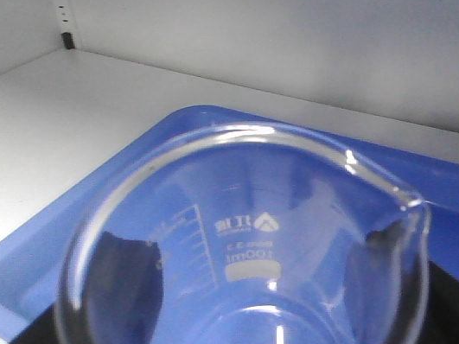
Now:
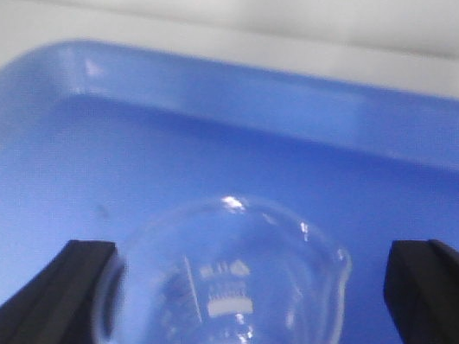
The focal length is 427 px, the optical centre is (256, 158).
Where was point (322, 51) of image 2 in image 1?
[378, 122]
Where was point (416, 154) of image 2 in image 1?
[447, 205]
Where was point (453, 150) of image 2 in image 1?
out of view
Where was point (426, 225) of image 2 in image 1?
[452, 254]
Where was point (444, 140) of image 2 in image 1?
out of view
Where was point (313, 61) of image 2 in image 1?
[370, 129]
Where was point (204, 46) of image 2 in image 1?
[286, 111]
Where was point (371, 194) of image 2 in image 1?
hidden
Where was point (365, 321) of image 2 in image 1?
hidden
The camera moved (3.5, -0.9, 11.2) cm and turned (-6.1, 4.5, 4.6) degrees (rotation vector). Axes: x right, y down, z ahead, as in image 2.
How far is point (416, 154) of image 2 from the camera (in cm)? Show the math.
Same point in image 1: (447, 205)
Lens distortion: small
With the camera's turn undone = (447, 205) rotated by (6.1, -4.5, -4.6) degrees = (409, 145)
Shift in y = 145 − 154 = -9 px, too small to triangulate
Estimated depth ≈ 25.4 cm
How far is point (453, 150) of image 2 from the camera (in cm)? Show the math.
Same point in image 1: out of view, so can't triangulate
Estimated depth ≈ 24.8 cm
